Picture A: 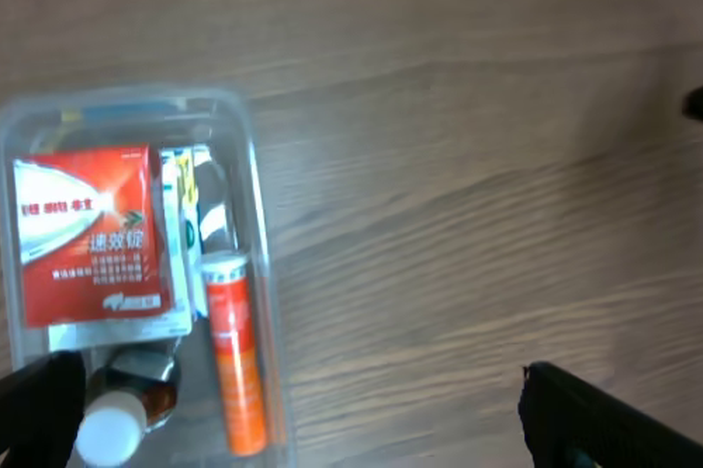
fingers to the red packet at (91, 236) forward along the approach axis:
12.9 cm
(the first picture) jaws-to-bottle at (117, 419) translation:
8.6 cm to the left, then 10.8 cm down, then 7.9 cm forward
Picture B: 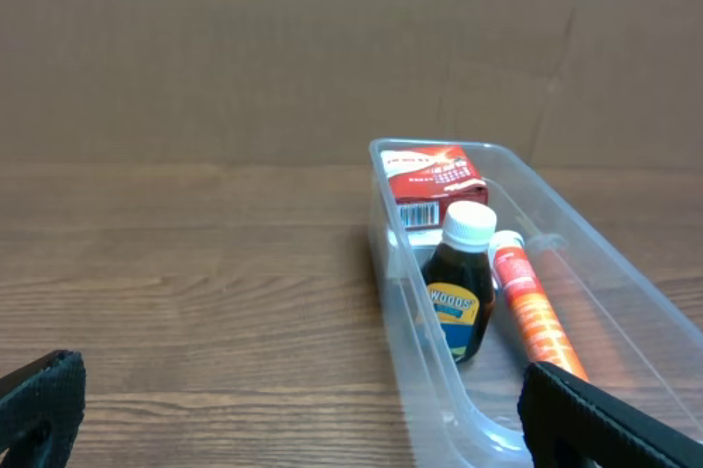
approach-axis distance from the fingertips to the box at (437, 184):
25.0 cm
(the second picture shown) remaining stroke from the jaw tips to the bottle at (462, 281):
16.8 cm
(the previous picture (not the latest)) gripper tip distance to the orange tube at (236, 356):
21.3 cm
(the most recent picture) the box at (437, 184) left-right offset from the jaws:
10.3 cm to the right
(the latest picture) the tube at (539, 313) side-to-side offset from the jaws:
16.4 cm to the right
